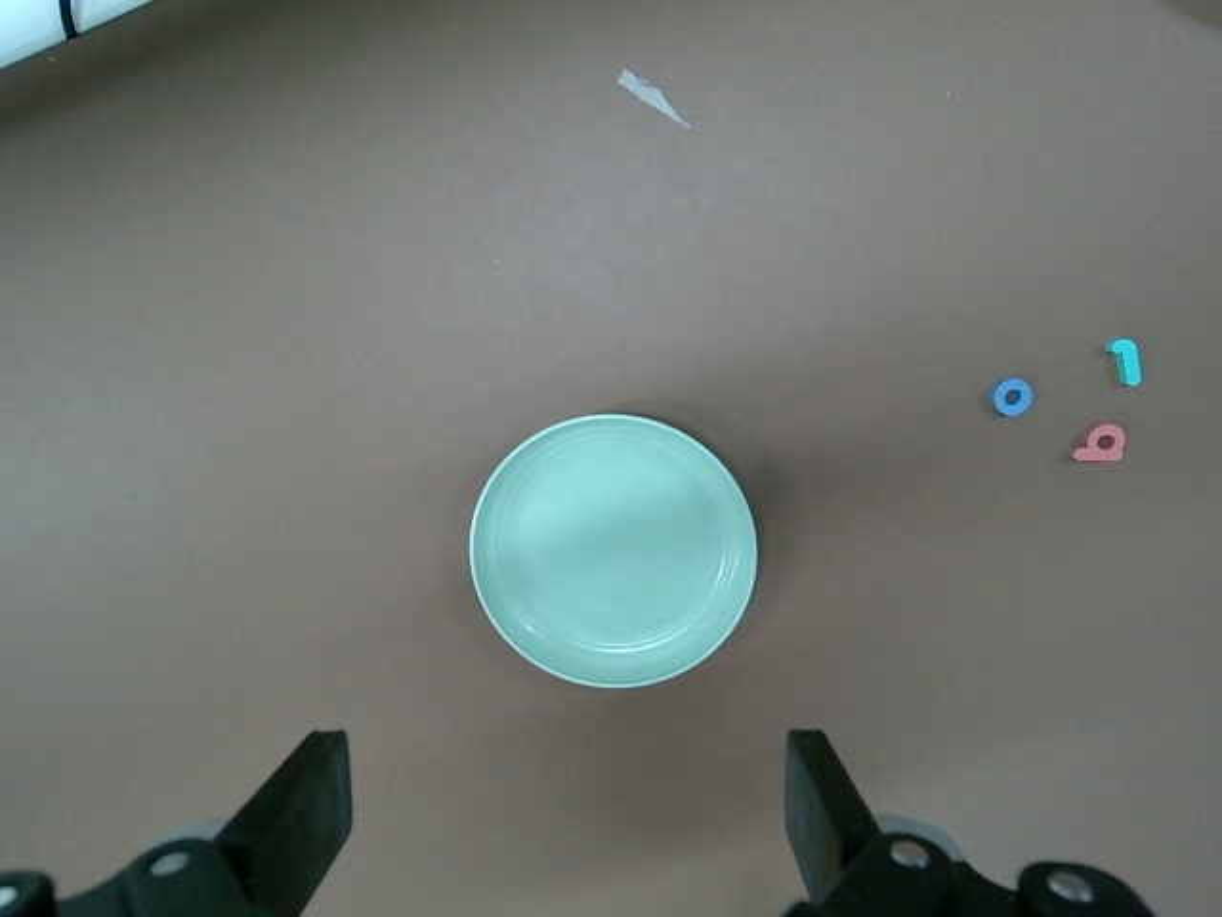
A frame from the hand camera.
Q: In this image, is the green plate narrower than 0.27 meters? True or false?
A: true
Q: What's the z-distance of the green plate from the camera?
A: approximately 0.521 meters
